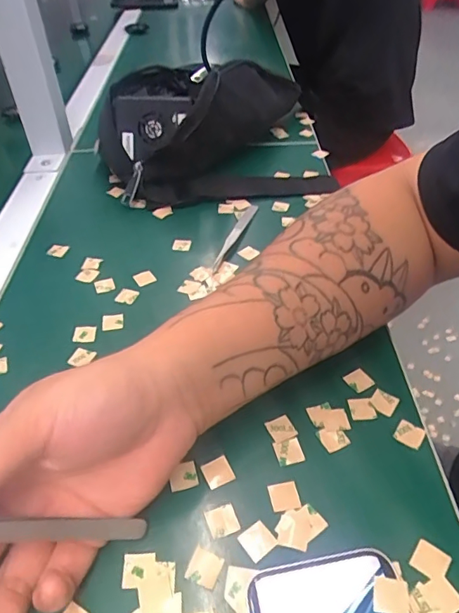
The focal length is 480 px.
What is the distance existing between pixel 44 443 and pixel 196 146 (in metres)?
0.36

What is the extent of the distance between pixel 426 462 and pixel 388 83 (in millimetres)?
1057

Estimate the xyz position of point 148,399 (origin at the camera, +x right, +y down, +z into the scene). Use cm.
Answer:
(-3.7, 4.3, 22.1)

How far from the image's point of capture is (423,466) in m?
0.27

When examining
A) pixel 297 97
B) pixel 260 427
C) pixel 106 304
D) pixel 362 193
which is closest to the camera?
pixel 260 427

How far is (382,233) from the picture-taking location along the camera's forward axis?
0.31 metres

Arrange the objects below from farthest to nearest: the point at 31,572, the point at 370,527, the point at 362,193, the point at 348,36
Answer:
the point at 348,36 → the point at 362,193 → the point at 370,527 → the point at 31,572

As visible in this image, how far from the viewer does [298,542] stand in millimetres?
241

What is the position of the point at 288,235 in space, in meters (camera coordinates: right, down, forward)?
(0.039, -0.047, 0.318)

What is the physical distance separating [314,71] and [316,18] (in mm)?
106

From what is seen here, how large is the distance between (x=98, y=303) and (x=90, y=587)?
0.21 m

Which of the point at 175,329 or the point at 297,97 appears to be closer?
the point at 175,329

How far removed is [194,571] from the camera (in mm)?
233

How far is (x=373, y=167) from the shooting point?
4.319ft

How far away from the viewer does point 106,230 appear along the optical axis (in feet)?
1.48

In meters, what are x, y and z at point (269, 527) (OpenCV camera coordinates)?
(0.020, 0.113, 0.248)

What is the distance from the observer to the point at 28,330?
0.36 m

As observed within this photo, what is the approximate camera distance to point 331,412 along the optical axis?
29.9cm

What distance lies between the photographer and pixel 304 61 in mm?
1083

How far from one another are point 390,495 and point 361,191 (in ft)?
0.64

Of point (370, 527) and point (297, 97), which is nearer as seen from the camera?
point (370, 527)

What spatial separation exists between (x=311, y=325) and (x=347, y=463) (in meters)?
0.08

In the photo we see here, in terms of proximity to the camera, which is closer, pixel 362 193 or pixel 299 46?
pixel 362 193
